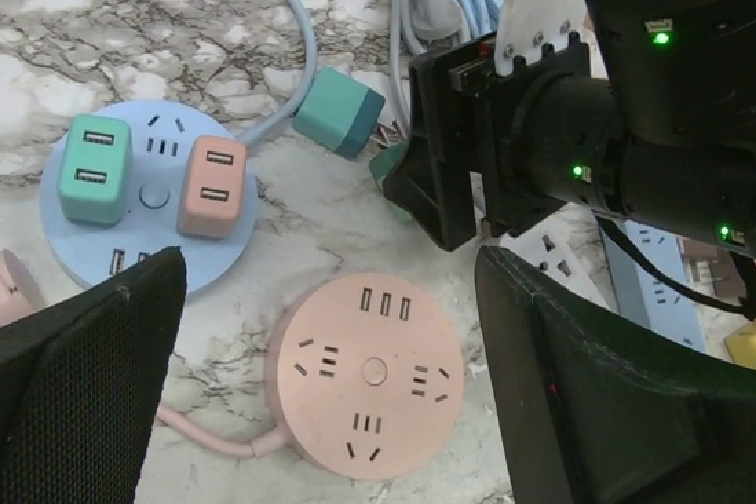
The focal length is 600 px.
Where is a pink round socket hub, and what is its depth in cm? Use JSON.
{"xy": [364, 366], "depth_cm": 32.0}
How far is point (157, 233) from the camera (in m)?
0.30
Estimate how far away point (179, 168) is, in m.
0.32
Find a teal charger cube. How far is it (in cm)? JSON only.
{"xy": [97, 156], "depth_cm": 26.0}
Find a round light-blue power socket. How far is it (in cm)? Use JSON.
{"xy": [170, 123], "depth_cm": 32.2}
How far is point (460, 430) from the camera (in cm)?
35.9
